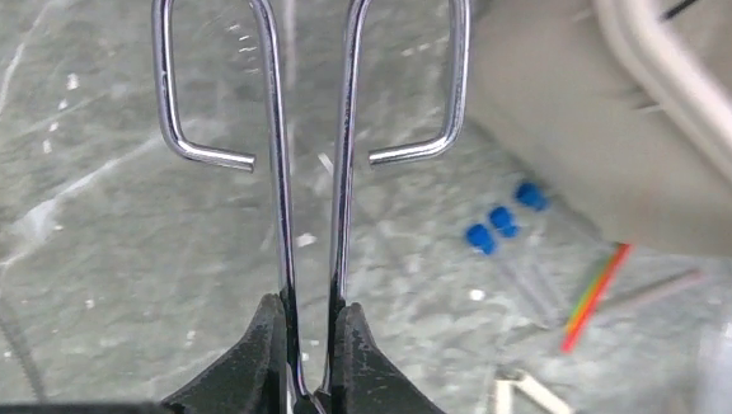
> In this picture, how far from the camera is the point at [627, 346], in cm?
Roughly 38.1 centimeters.
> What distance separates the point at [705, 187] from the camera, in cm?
Roughly 24.5 centimeters.
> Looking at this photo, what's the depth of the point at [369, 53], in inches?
Roughly 12.0 inches.
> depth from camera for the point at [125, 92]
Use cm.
Roughly 24.9 centimeters.
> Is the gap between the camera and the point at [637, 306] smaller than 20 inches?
Yes.
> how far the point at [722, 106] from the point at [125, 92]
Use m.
Roughly 0.241 meters.
